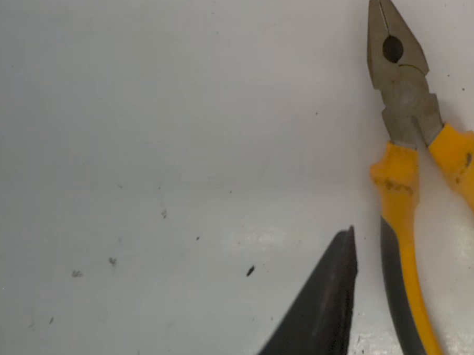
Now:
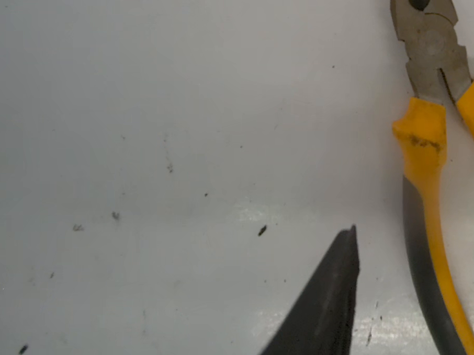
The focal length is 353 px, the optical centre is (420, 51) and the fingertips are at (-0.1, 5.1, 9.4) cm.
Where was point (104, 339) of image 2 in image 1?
out of view
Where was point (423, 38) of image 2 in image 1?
[397, 88]
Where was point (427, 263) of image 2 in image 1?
[402, 300]
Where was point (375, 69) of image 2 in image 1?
[354, 114]
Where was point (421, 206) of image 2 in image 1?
[397, 245]
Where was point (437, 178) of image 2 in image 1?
[411, 218]
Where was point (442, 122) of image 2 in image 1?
[415, 166]
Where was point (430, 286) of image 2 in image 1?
[405, 321]
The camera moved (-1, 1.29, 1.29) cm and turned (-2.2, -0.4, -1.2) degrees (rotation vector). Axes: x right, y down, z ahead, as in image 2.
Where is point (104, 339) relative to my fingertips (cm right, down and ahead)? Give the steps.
Same point in image 1: out of view, so can't triangulate
Depth by eye ≈ 12.8 cm
Right of the camera ≈ -11.5 cm
Down from the camera ≈ 9.8 cm
Offset = (right, down, depth) - fingertips = (-11.5, 9.8, 12.8) - (-0.1, 5.1, 9.4) = (-11.4, 4.7, 3.4) cm
If I closed now, would that point be between the fingertips? no
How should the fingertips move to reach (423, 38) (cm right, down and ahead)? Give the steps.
Same point in image 1: (397, 88)
Lens distortion: small, but non-square pixels can throw off triangulation
Depth by eye ≈ 13.1 cm
Right of the camera = (x - centre x) × depth / focal length = (423 - 420) × 13.1 / 353 = 0.1 cm
Down from the camera = (y - centre y) × depth / focal length = (38 - 51) × 13.1 / 353 = -0.5 cm
Offset = (right, down, depth) - fingertips = (0.1, -0.5, 13.1) - (-0.1, 5.1, 9.4) = (0.2, -5.6, 3.7) cm
If I closed now, would that point be between the fingertips? no
